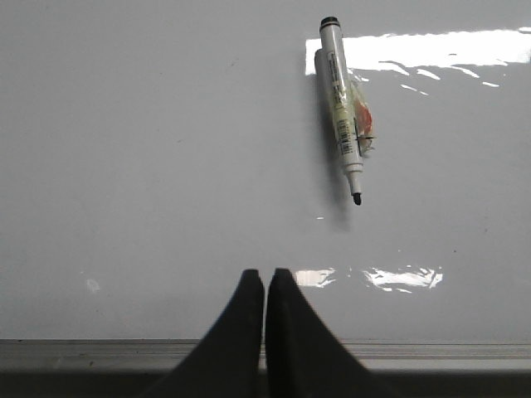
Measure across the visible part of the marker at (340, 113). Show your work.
Physical size ≈ 13.5 cm
Opposite edges: (323, 19), (358, 204)
Size in the image = √((358 - 323)² + (204 - 19)²) = 188 px
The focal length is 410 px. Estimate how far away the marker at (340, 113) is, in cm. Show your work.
Depth = focal length × physical size / size in the image = 410 × 13.5 / 188 = 29.4 cm
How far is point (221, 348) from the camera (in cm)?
7.4
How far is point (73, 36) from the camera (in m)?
0.316
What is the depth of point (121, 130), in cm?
29.6
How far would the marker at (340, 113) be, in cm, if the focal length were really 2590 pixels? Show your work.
Depth = focal length × physical size / size in the image = 2590 × 13.5 / 188 = 186.0 cm
